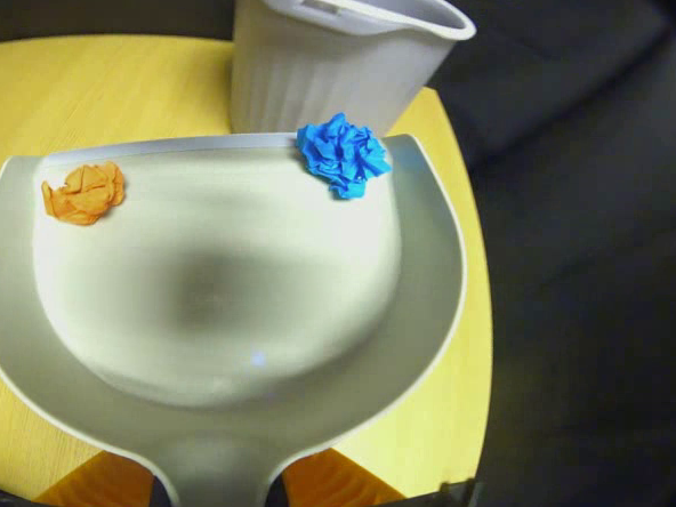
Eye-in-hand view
- Given the round yellow table at (19, 107) and the orange paper ball at (85, 191), return the one farther from the camera.
- The round yellow table is further away.
- Give me the depth of the grey dustpan at (214, 302). A rough figure will do.
- 6 inches from the camera.
- Has the blue paper ball at (344, 153) got more than 12 inches of space between it and the camera? Write 1 for yes and 0 for no.
- 0
- Tell me which of point (63, 135) and point (279, 386) is more distant from the lens.
- Farther: point (63, 135)
- Straight-line distance, point (75, 231) to the round yellow table at (19, 107)? A rough figure will do.
- Approximately 10 inches.
- How much distance lies between the grey dustpan at (214, 302) and the blue paper ball at (344, 153), point to point? A rough figure will do.
- They're about 4 inches apart.
- Looking at this photo, what's the depth of point (22, 191)? A rough figure will do.
- Depth: 5 inches.
